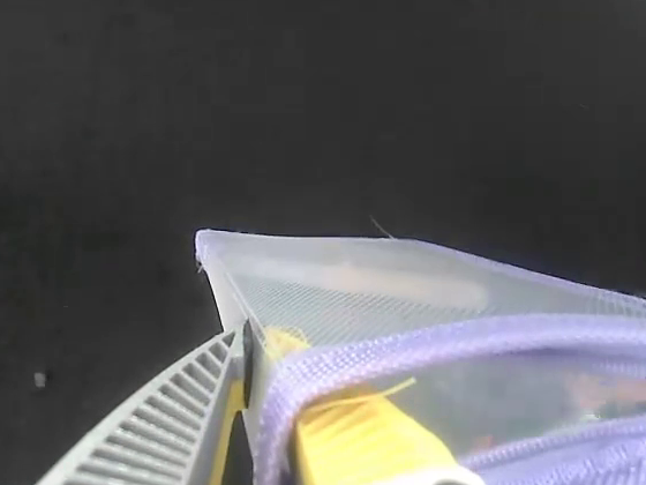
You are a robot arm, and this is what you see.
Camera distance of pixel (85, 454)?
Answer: roughly 8.5 cm
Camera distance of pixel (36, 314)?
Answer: roughly 31.0 cm
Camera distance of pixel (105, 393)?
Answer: roughly 29.9 cm
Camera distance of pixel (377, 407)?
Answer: roughly 10.1 cm
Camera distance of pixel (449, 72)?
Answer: roughly 37.7 cm
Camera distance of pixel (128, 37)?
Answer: roughly 36.1 cm
